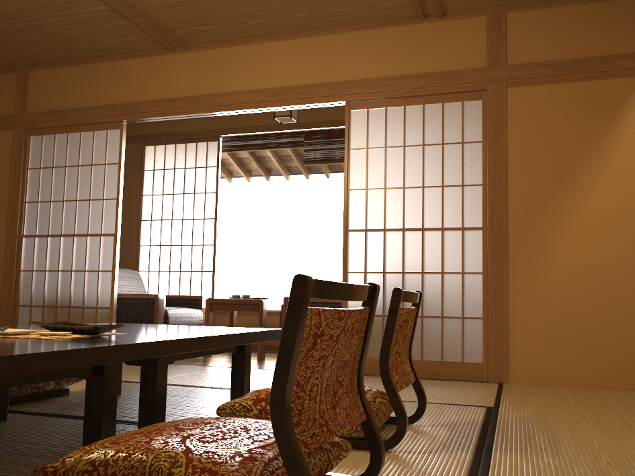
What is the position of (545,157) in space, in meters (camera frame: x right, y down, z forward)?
(1.47, -0.52, 3.84)

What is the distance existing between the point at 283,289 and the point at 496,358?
9054mm

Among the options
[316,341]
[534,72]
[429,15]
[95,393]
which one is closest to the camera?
[316,341]

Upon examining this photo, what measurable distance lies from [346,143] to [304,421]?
325 centimetres

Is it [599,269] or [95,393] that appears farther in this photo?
[599,269]

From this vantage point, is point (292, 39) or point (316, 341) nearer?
point (316, 341)

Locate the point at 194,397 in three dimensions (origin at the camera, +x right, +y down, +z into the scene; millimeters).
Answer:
(-619, 802, 2997)

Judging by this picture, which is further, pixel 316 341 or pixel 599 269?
pixel 599 269

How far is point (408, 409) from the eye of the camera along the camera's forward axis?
9.10 feet

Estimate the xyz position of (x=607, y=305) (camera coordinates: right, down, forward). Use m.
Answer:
(1.78, 0.42, 3.62)

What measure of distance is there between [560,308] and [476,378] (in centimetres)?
69

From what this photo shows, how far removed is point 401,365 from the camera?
2.14 meters

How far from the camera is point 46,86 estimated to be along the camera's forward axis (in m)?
5.21

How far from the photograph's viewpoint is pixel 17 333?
6.60 ft

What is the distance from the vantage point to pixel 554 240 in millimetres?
3762

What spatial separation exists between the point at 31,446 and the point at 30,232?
7.50 metres

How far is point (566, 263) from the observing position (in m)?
3.72

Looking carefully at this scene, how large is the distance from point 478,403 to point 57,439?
1944 millimetres

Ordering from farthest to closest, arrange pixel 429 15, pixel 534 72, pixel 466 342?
pixel 466 342, pixel 429 15, pixel 534 72

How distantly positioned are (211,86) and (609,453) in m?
3.77

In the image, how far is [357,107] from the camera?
14.1 feet

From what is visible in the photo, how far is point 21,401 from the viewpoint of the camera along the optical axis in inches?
108

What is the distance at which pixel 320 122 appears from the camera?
20.2ft
